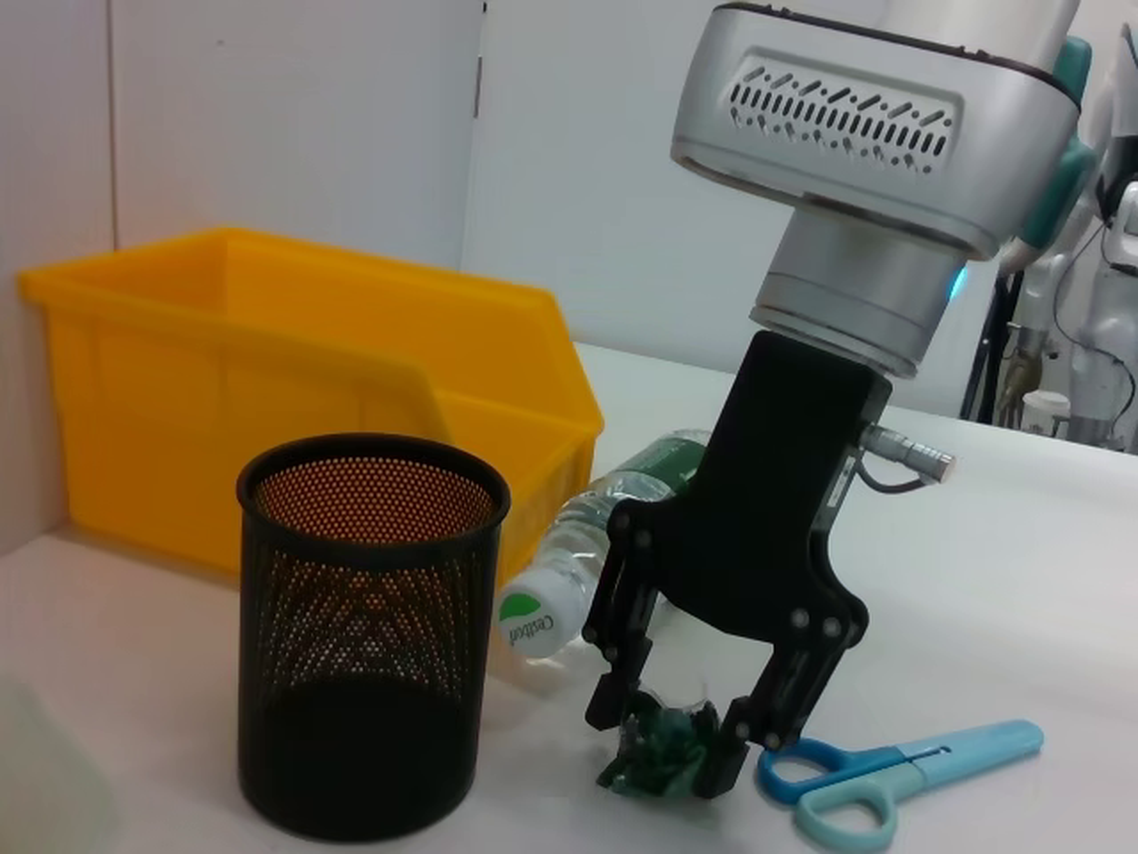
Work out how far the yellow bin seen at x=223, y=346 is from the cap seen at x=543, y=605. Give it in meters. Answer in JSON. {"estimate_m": 0.161}
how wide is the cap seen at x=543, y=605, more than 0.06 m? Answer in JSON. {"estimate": false}
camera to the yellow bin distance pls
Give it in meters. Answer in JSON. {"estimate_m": 0.425}
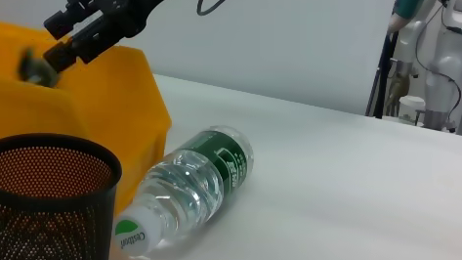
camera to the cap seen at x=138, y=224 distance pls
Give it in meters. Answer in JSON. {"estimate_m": 0.399}
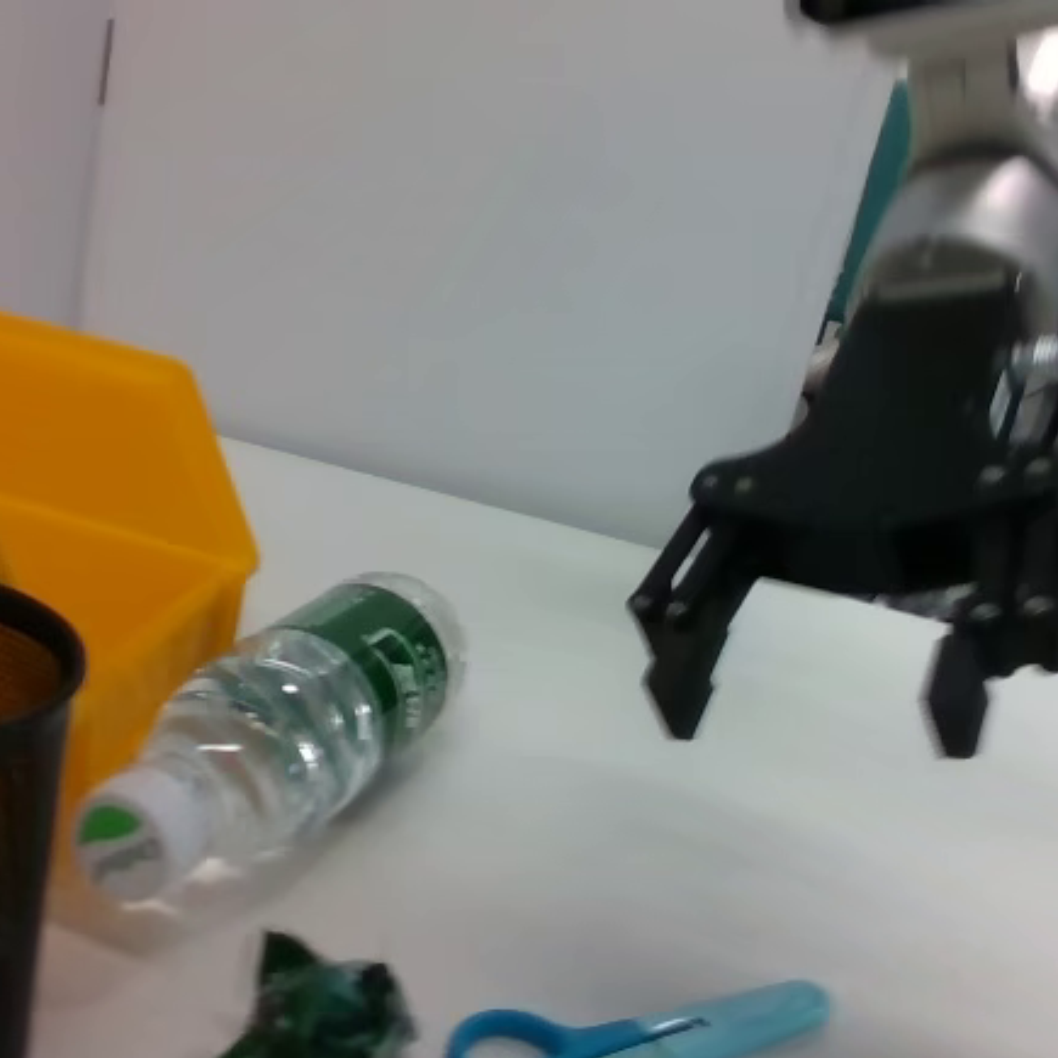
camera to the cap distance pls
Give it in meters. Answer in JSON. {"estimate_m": 0.374}
